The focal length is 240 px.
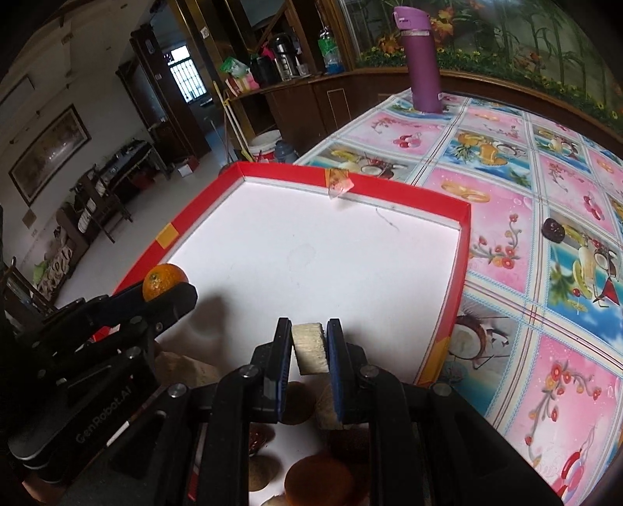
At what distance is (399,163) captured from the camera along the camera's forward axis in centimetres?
25.3

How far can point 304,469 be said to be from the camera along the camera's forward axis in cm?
7.6

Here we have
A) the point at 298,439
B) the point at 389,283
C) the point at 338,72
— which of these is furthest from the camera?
the point at 338,72

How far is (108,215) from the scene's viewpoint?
2.679 metres

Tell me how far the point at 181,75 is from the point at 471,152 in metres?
5.686

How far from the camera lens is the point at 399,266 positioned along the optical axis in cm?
16.3

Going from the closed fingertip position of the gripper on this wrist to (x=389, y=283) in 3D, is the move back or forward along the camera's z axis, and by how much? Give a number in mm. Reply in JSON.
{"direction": "forward", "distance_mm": 27}

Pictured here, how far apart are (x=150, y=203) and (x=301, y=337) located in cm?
335.0

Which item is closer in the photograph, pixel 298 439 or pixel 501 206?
pixel 298 439

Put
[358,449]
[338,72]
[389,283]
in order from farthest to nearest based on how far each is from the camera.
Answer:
[338,72] → [389,283] → [358,449]

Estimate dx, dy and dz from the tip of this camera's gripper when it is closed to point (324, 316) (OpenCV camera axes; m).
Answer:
(0.009, -0.002, 0.024)

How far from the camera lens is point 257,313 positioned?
166 mm

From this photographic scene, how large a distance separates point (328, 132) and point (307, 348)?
1496mm

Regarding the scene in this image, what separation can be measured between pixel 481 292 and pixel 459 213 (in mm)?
64

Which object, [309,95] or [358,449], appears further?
[309,95]

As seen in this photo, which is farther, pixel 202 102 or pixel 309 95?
pixel 202 102

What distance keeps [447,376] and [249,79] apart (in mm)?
1870

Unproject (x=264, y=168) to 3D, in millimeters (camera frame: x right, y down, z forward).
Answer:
(-50, -108, 257)

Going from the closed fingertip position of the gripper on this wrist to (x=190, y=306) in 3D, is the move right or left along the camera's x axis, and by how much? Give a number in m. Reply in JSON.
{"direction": "left", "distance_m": 0.073}

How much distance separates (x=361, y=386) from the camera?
75 millimetres

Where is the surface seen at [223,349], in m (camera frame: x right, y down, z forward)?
(-0.060, 0.060, 0.153)

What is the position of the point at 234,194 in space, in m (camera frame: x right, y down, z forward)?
(-0.089, -0.084, 0.273)

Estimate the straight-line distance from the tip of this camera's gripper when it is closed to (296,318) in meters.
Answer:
0.028

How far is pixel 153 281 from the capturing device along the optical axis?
123 millimetres

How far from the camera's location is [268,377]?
0.077 m

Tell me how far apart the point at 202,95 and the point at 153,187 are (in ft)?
8.388

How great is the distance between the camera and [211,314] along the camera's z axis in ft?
0.569
